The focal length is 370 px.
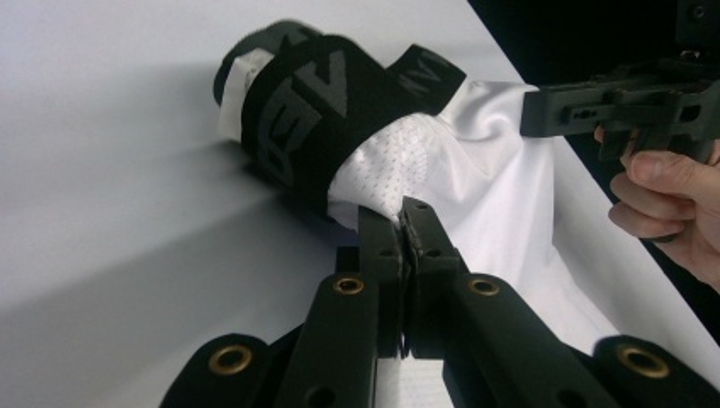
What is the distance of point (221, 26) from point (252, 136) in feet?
0.323

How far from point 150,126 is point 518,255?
0.578ft

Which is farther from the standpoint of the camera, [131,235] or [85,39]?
[85,39]

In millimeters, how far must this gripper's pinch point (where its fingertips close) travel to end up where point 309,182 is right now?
29

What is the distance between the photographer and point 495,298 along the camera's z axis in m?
0.068

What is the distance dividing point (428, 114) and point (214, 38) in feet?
0.356

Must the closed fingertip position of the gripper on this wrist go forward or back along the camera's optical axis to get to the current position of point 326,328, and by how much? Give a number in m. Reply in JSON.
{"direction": "back", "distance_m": 0.054}

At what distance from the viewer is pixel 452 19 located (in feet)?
1.172

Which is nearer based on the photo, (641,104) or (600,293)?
(641,104)

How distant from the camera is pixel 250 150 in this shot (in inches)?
4.86

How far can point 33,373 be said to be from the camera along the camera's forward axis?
84mm

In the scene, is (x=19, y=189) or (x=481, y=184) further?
(x=481, y=184)

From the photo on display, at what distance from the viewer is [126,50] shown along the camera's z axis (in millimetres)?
138

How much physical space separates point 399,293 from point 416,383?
7.3 cm

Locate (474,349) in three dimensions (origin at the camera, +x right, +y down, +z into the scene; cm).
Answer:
(1.9, 2.4, 6.0)

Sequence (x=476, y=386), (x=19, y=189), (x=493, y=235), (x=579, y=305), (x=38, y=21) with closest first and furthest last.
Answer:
(x=476, y=386) < (x=19, y=189) < (x=38, y=21) < (x=493, y=235) < (x=579, y=305)

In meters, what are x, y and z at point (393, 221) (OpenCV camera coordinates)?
(0.009, 0.005, 0.102)

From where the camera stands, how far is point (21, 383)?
83 mm

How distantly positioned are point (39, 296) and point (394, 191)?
94 millimetres

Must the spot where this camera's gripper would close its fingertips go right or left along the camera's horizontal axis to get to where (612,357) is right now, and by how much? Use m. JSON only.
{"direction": "right", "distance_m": 0.028}

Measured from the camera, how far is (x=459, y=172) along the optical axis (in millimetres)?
143

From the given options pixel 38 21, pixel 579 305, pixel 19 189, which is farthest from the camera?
pixel 579 305

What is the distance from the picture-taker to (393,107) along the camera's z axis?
106 mm

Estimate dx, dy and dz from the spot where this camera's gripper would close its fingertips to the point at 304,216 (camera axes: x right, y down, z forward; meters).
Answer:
(-0.032, -0.002, 0.036)

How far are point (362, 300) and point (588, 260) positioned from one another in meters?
0.288

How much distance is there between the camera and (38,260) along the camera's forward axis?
3.66 inches

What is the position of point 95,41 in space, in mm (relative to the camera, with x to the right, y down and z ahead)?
(-96, -59, 132)
